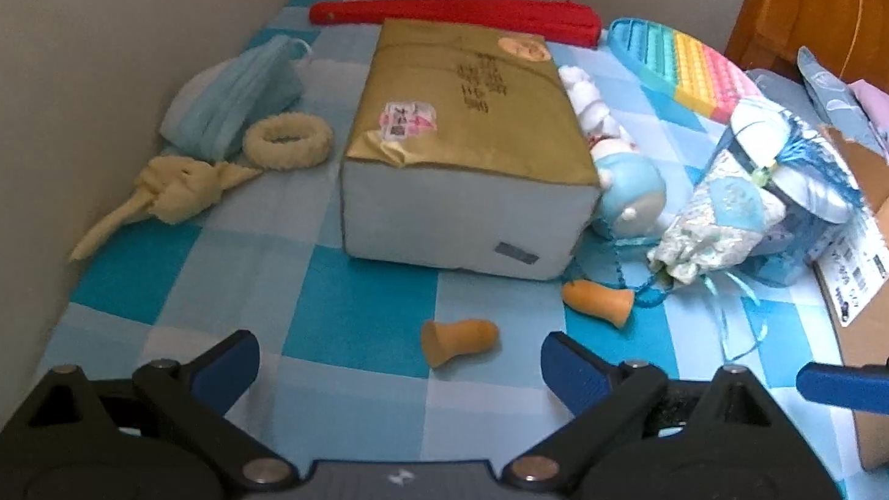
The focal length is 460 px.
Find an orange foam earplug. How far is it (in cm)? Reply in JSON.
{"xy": [444, 340], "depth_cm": 16.3}
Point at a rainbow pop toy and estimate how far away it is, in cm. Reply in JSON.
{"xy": [665, 58], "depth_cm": 39.0}
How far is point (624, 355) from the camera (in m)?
0.175
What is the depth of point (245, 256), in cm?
19.6
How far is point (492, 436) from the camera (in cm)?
14.9
